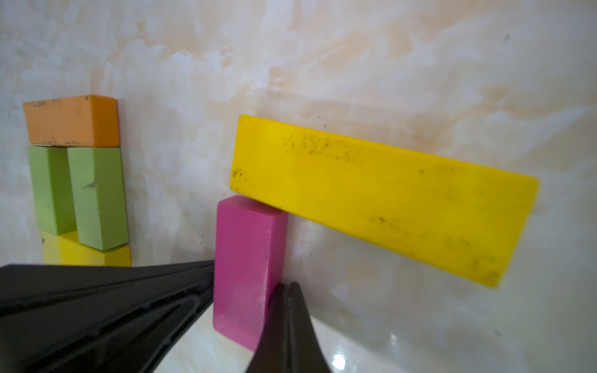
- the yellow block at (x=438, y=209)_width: 29 mm.
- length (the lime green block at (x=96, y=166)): 59 mm.
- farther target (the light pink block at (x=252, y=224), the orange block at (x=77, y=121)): The orange block.
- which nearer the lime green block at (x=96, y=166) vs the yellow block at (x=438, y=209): The yellow block.
